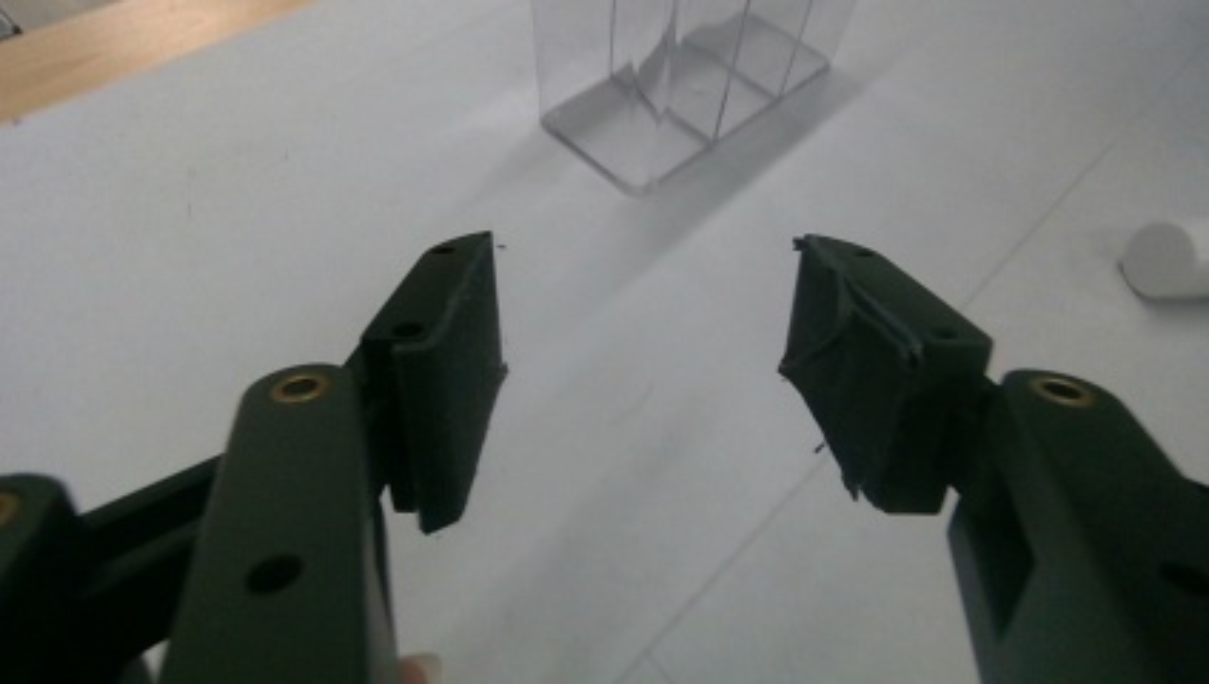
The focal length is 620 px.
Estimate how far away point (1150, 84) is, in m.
0.277
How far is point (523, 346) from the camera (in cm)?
19.5
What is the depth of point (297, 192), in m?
0.226
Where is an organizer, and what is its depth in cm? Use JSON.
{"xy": [685, 75], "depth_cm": 20.1}
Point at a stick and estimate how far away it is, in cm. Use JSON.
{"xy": [1170, 257], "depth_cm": 20.0}
